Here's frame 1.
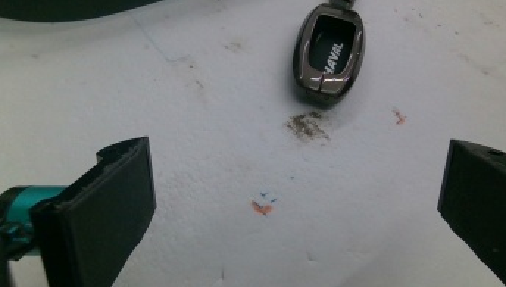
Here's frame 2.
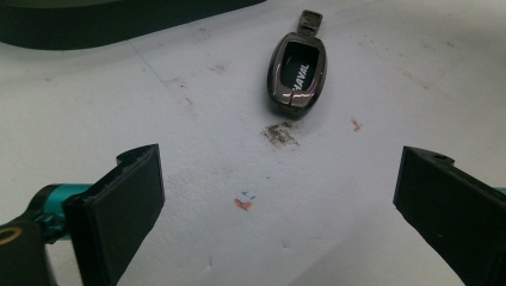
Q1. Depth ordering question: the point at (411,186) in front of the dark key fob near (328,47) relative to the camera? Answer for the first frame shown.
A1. yep

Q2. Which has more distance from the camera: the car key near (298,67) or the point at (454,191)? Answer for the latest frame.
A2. I'd go with the car key near (298,67).

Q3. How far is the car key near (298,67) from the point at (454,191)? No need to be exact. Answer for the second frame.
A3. Approximately 14 centimeters.

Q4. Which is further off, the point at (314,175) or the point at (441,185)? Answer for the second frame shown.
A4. The point at (314,175), by depth.

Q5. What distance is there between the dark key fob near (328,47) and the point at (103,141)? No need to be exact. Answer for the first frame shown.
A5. My estimate is 14 centimeters.

